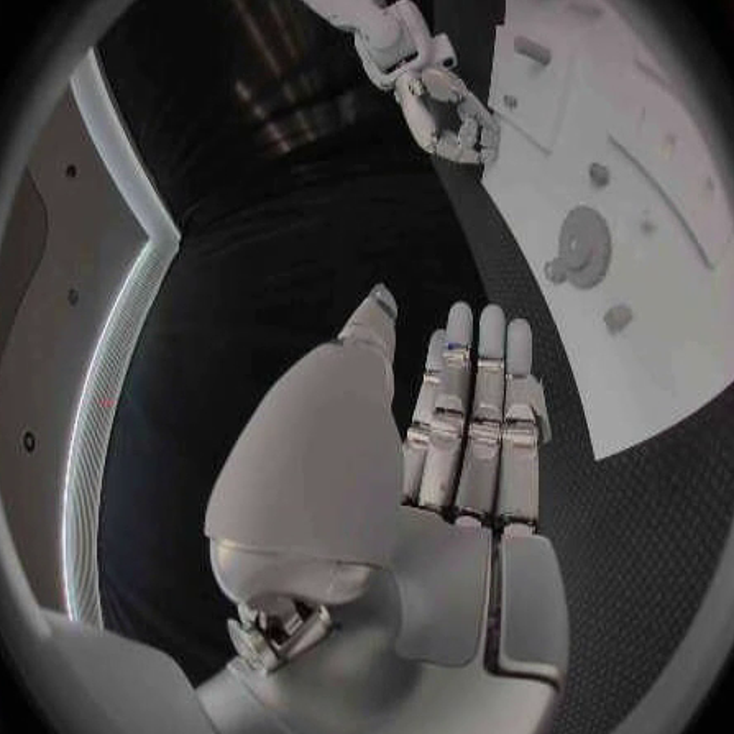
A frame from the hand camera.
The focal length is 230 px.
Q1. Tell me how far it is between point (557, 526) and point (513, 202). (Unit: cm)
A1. 32.0 centimeters.

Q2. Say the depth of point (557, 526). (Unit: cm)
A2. 16.8 centimeters.

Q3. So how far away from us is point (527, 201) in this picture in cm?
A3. 19.3 centimeters.

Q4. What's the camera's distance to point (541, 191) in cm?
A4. 16.6 centimeters.

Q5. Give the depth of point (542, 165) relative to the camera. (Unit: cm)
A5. 15.1 centimeters.

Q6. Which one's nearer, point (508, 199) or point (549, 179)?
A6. Point (549, 179).

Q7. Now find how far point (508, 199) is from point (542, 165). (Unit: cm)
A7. 8.5 centimeters.

